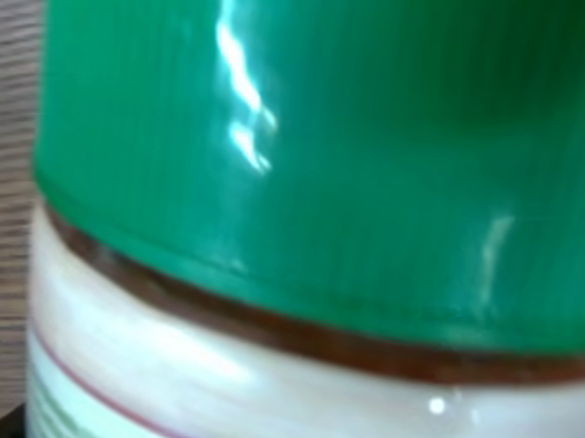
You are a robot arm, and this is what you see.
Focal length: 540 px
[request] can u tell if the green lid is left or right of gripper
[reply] right
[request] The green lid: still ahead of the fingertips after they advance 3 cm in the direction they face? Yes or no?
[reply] no
